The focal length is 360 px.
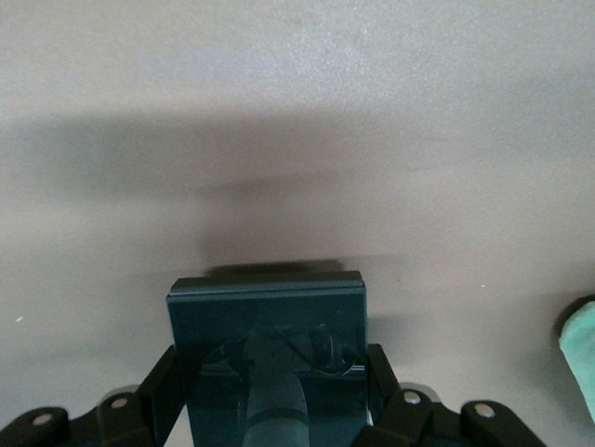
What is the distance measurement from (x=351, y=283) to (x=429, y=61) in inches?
3.27

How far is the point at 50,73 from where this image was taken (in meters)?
0.124

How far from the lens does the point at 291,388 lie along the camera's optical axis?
13.2 centimetres

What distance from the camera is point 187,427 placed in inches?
6.91

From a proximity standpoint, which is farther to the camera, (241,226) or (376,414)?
(241,226)

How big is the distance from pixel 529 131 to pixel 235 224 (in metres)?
0.119

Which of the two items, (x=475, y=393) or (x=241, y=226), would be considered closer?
(x=241, y=226)

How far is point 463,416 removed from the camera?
0.335ft

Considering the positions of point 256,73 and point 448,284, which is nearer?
point 256,73

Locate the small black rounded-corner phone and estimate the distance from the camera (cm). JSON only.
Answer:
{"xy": [267, 321], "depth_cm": 12.7}

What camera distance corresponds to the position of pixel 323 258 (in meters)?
0.150

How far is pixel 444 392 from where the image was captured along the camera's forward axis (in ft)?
0.572

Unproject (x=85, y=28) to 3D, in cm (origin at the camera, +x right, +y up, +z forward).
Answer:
(-7.2, 6.6, 12.0)

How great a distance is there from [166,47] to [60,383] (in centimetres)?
15.5

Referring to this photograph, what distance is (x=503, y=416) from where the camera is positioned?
96mm

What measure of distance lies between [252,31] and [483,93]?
86 millimetres

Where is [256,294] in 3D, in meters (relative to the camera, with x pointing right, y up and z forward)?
(-0.015, -0.024, 0.125)

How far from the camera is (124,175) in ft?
0.446
